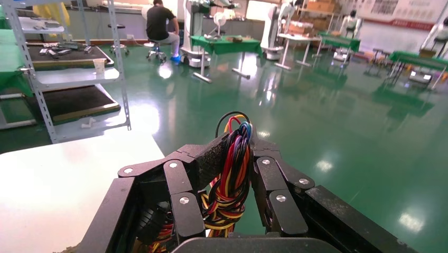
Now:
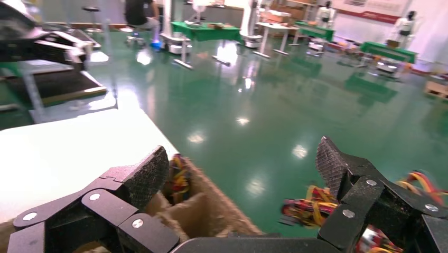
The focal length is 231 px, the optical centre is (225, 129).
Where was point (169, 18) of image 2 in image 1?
[189, 32]
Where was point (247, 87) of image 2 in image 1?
[267, 100]
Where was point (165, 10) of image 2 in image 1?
[185, 24]
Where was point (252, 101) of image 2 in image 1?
[273, 115]
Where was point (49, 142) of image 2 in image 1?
[45, 168]
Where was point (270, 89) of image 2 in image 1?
[291, 102]
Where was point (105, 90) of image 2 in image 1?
[119, 107]
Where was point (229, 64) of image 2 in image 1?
[248, 77]
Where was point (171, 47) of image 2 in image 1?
[191, 60]
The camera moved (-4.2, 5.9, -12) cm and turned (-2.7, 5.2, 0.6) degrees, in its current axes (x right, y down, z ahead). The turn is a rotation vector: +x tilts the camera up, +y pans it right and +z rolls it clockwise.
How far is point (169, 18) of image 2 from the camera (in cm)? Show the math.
Match in image 1: (189, 32)
Lens distortion: small
With the camera's turn undone = (189, 32) rotated by (2.7, -5.2, -0.6) degrees = (165, 17)
Shift in x = 165 - 169 = -4 px, too small to triangulate
Depth: about 417.3 cm
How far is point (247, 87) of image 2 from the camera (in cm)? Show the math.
Match in image 1: (267, 100)
Lens distortion: small
With the camera's turn undone = (267, 100) rotated by (2.7, -5.2, -0.6) degrees = (245, 89)
Shift in x = 245 - 247 = -2 px, too small to triangulate
Depth: about 352.5 cm
